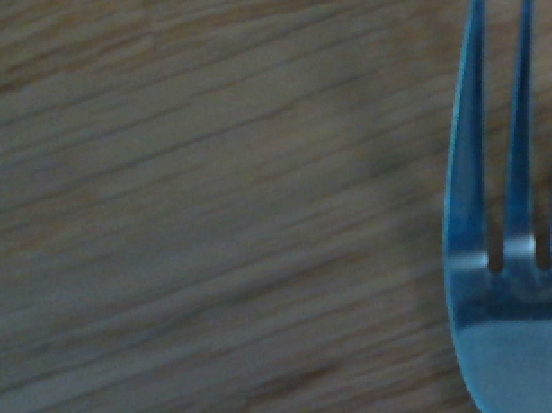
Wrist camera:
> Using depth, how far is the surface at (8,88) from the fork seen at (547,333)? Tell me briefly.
Around 8.7 cm, point to point.
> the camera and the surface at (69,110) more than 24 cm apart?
No.
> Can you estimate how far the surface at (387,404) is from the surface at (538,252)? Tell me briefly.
It's about 3.1 cm.
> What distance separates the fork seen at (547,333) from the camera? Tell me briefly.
It's roughly 15.1 cm from the lens.
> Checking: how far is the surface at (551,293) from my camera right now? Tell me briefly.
Estimated at 15.1 cm.
